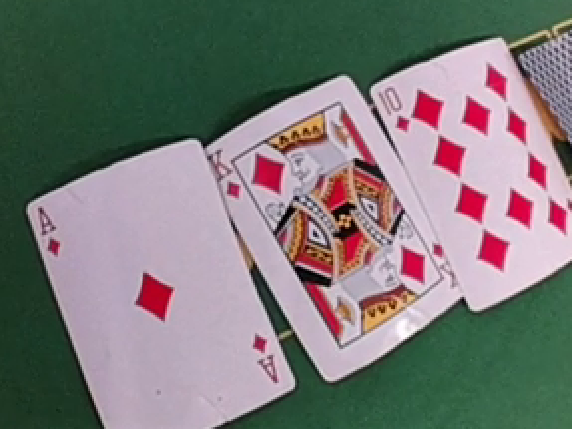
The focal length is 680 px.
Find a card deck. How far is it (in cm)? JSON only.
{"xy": [315, 186], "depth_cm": 21.0}
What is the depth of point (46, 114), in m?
0.202
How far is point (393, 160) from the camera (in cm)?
22.4
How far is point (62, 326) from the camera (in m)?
0.194
